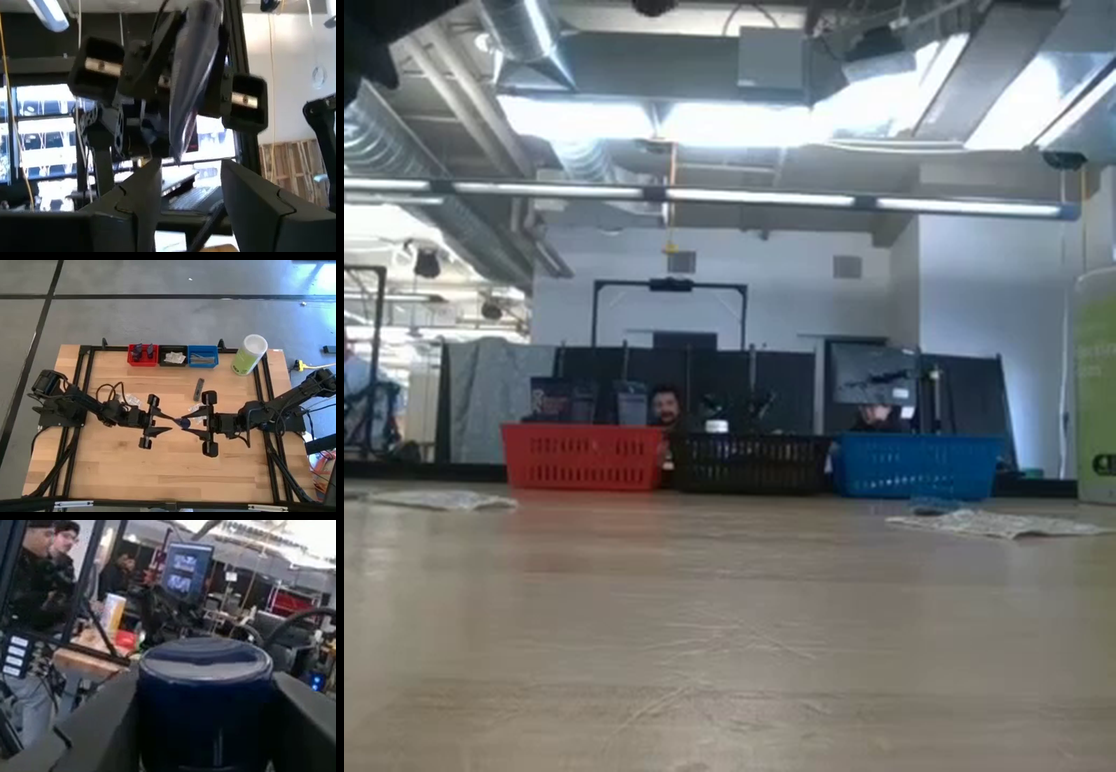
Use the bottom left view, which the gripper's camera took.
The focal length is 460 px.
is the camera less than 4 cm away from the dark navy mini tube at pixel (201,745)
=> No
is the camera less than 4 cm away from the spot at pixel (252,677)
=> No
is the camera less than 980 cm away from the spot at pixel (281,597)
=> Yes
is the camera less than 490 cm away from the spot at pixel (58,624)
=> Yes
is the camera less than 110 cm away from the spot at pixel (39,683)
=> No
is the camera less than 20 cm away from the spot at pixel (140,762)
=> Yes
